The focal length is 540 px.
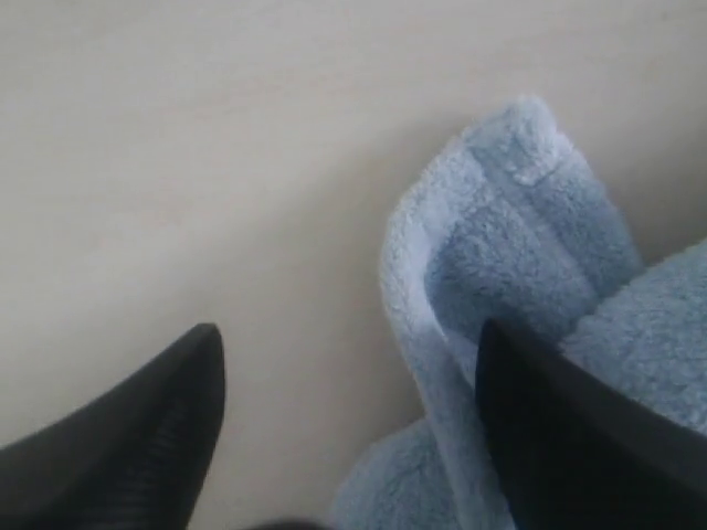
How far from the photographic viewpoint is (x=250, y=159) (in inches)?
6.07

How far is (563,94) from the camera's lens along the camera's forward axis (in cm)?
14.8

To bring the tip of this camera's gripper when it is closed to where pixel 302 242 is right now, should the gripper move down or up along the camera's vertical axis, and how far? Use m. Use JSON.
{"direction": "up", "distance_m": 0.031}

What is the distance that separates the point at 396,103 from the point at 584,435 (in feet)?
0.332

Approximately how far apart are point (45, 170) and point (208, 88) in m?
0.053

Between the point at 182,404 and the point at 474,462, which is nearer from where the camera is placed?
the point at 182,404

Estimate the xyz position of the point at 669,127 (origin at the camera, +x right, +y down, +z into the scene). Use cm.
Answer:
(8.7, -3.1, 14.9)

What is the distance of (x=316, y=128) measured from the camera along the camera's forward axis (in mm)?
152

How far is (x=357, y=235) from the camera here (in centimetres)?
15.8

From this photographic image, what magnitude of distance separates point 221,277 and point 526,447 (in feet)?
0.328

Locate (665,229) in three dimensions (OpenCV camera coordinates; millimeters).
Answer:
(89, -3, 156)

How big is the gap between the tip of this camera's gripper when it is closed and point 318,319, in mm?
47

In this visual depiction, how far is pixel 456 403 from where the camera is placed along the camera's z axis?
0.119 meters

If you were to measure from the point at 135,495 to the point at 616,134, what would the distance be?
5.60 inches

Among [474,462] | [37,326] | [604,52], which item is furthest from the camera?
[37,326]

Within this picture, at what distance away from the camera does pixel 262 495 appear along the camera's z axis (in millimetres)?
179

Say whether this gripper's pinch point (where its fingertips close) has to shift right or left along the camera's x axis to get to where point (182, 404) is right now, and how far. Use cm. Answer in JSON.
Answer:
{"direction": "left", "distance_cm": 3.0}

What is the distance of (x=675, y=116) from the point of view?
14.9 cm

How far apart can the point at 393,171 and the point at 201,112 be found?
56 millimetres

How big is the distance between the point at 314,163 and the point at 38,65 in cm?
7.9

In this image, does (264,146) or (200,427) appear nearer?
(200,427)

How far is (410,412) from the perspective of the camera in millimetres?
170

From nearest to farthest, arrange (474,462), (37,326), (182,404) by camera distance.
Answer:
(182,404), (474,462), (37,326)

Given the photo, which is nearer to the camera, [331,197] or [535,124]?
[535,124]

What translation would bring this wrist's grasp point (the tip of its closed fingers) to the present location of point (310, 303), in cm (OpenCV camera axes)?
(-1.4, -1.3, 4.4)

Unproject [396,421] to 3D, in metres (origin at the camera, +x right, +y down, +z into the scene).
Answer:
(0.014, 0.057, 0.171)

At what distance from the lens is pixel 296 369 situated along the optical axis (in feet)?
0.552
